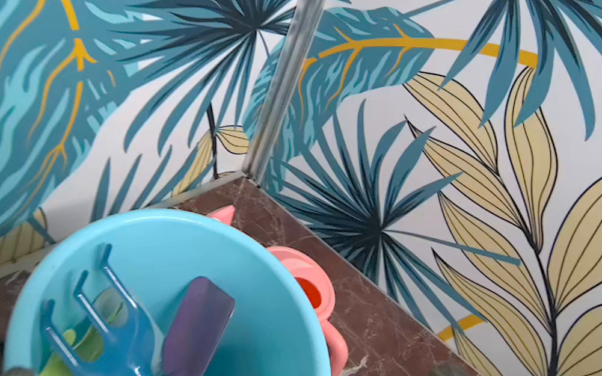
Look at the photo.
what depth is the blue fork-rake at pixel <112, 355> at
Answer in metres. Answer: Approx. 0.292 metres
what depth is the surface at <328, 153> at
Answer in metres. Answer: Approx. 0.757 metres
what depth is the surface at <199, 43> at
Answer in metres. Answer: Approx. 0.542 metres
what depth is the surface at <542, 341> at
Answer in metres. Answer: Approx. 0.662 metres
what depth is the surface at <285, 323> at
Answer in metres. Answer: Approx. 0.344 metres
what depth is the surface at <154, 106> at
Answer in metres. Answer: Approx. 0.534 metres
